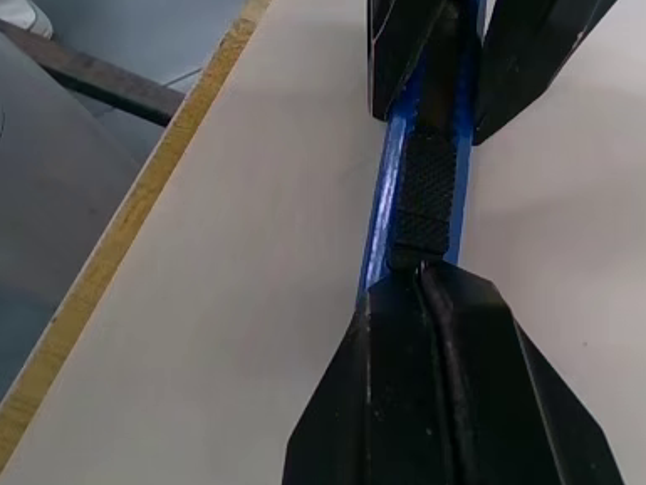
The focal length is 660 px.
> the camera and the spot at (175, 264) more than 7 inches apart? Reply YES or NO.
NO
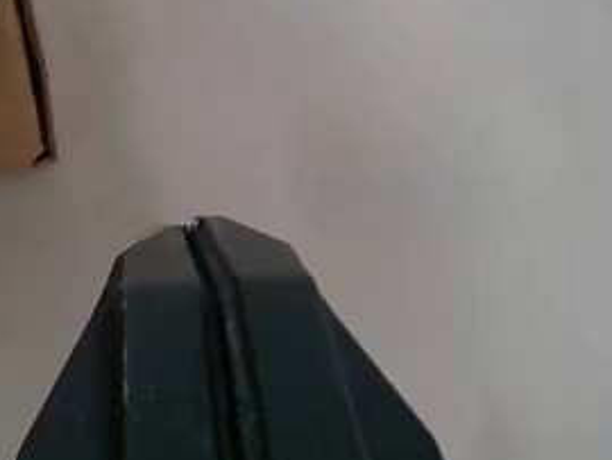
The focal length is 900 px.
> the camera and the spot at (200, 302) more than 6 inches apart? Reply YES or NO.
NO
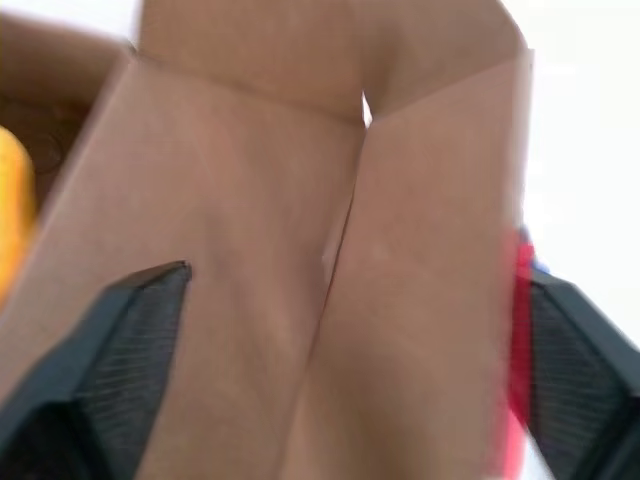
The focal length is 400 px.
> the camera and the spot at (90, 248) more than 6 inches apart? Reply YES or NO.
NO
